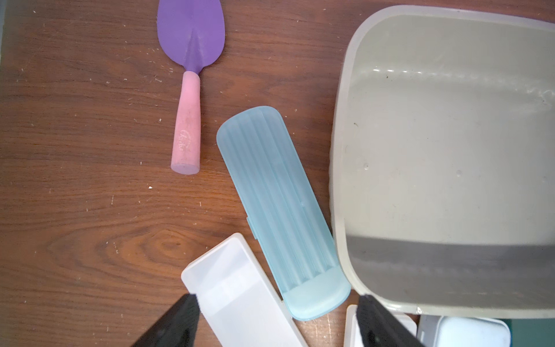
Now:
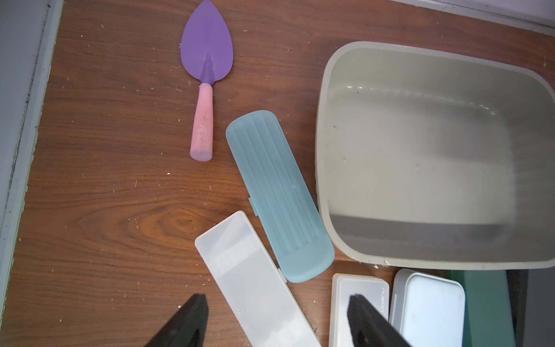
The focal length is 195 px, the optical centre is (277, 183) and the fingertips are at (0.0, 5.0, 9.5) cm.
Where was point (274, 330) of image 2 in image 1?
out of view
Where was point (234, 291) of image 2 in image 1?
[231, 333]
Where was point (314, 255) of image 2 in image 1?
[326, 286]
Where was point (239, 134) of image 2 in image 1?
[234, 137]
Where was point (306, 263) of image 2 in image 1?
[316, 297]
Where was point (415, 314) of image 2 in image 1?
out of view
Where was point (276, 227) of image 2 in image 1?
[279, 252]
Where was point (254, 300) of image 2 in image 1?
[253, 339]
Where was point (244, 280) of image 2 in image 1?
[242, 319]
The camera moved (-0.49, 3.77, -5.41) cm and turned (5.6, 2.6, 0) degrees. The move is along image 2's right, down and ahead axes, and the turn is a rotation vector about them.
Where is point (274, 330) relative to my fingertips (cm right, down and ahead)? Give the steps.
In image 1: out of view, so can't triangulate
Depth by eye ≈ 24.4 cm
Right of the camera ≈ -0.3 cm
Down from the camera ≈ 17.2 cm
Offset = (right, down, depth) - fingertips = (-0.3, 17.2, 24.4) - (0.0, 5.0, 9.5) = (-0.3, 12.2, 14.9) cm
Between the fingers? no
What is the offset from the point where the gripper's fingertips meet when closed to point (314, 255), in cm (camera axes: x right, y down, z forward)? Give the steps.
In image 1: (326, 286)
Lens distortion: small
Corrected for the turn = (326, 286) rotated by (-5.6, -2.6, 0) degrees = (319, 310)
Parallax in y = 310 - 255 = 55 px
Pixels from centre = 310 - 183 = 127 px
Depth = (focal length · move down - pixels from centre · move ahead) / parallax = (195 · 3.77 - 127 · (-5.41)) / 55 = (735.15 - (-687.07)) / 55 = 1422.22 / 55 = 25.9 cm
Right of the camera ≈ 4.9 cm
Down from the camera ≈ 8.9 cm
Offset = (right, down, depth) - fingertips = (4.9, 8.9, 25.9) - (0.0, 5.0, 9.5) = (4.9, 3.9, 16.4) cm
Between the fingers? no
